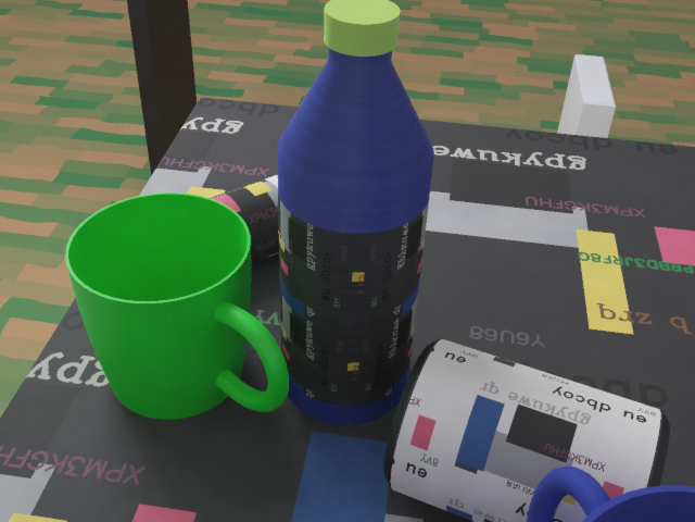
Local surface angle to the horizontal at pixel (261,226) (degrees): 60
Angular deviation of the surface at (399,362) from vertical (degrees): 0
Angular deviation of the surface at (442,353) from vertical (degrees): 79
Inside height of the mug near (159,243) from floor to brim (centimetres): 8.6
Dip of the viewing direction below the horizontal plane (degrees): 39
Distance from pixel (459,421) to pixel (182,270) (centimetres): 19.3
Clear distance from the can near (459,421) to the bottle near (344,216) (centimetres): 1.5
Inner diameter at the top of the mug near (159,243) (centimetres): 8.6
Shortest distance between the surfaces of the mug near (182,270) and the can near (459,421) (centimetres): 5.4
